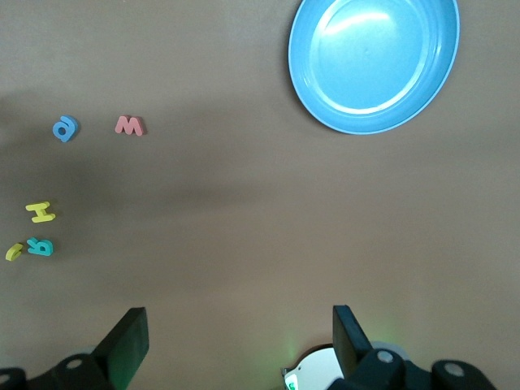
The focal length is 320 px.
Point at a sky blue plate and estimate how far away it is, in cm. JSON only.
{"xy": [374, 62], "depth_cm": 38.3}
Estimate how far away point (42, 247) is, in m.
0.49
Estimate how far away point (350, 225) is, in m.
0.48
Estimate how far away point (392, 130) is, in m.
0.42
